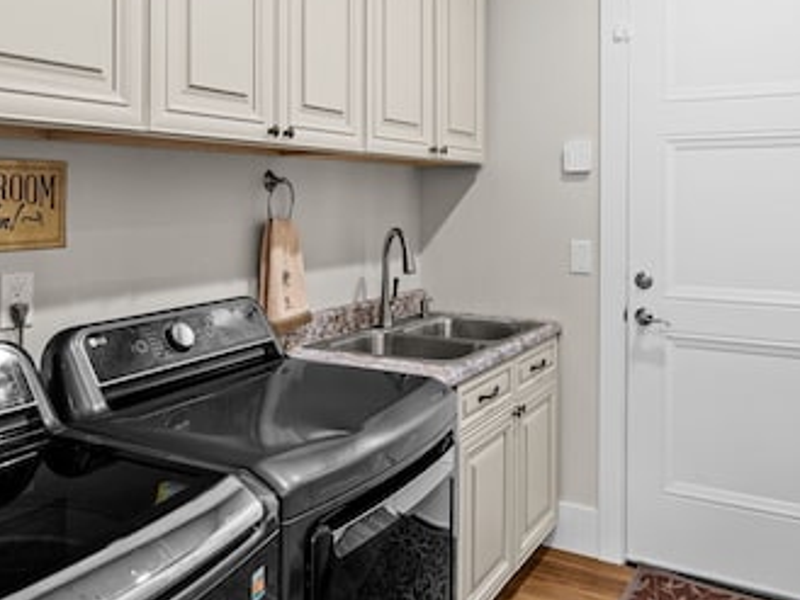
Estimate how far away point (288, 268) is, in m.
2.299
